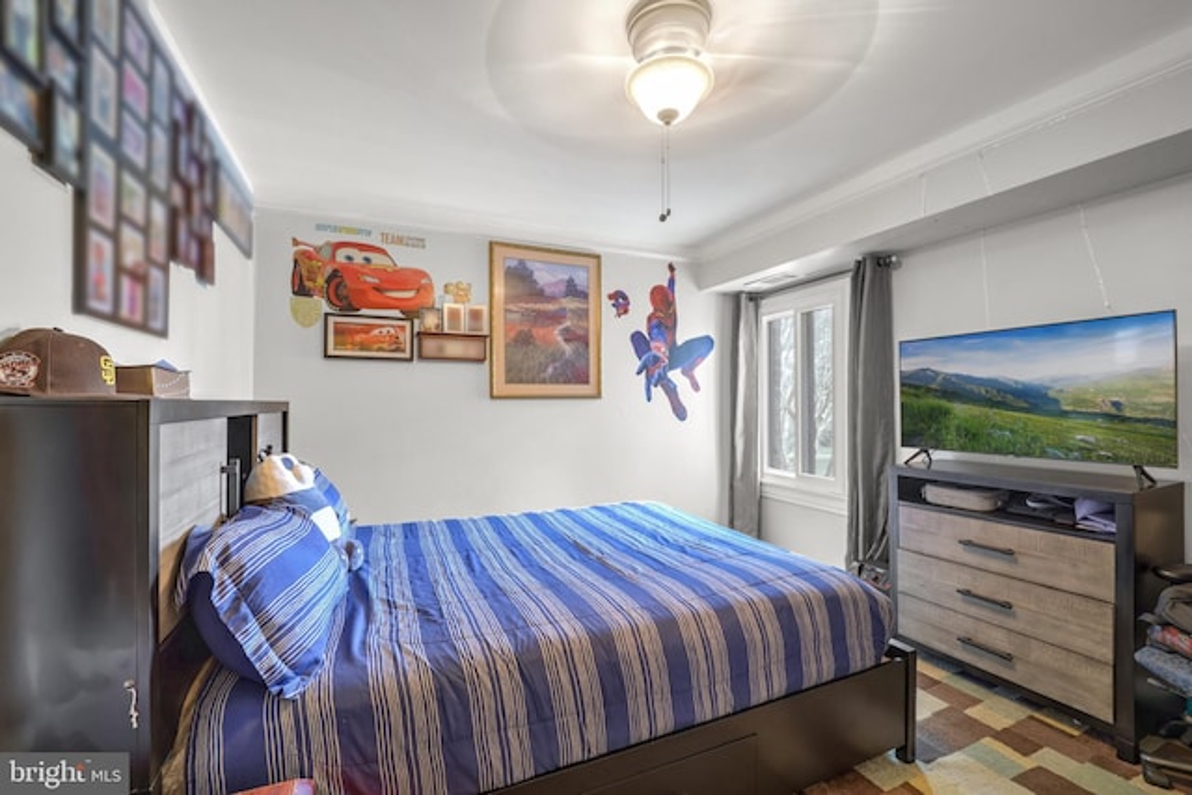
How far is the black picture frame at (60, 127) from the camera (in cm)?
121.3
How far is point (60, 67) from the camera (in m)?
1.210
